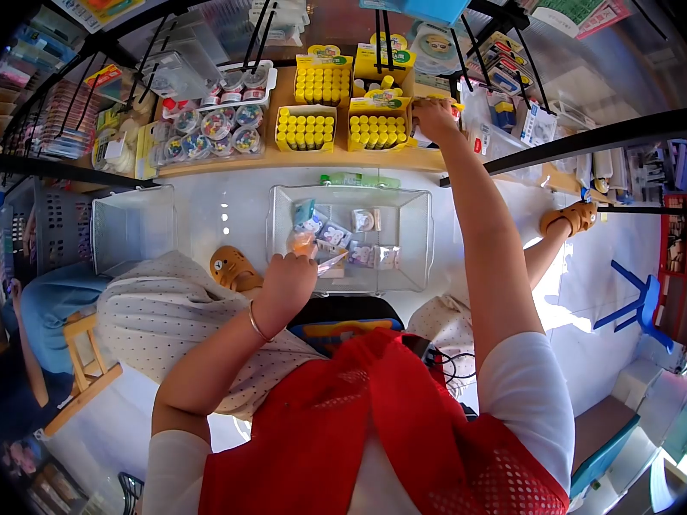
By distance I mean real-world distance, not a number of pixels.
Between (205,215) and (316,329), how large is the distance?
1.469 feet

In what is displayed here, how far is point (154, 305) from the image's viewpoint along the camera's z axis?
12.41 inches

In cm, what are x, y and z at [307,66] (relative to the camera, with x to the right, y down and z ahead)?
(-8.2, -42.1, 47.1)

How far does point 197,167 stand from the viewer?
22.43 inches

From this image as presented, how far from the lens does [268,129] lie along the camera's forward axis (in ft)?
1.879

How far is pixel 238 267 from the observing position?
64.6 centimetres

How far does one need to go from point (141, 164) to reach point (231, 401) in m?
0.633

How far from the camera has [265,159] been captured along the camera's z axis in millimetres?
602

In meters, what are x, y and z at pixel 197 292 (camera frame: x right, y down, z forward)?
(-0.252, 0.059, 0.403)

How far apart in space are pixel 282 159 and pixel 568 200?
41.73 inches

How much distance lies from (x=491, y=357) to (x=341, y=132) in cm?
55.2

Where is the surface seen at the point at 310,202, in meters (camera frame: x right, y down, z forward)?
(-0.083, -0.138, 0.658)

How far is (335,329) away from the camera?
1.680ft

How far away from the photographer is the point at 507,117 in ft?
1.939

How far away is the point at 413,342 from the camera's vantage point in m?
0.435

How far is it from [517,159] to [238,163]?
1.999 feet

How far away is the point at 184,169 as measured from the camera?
56.3 cm
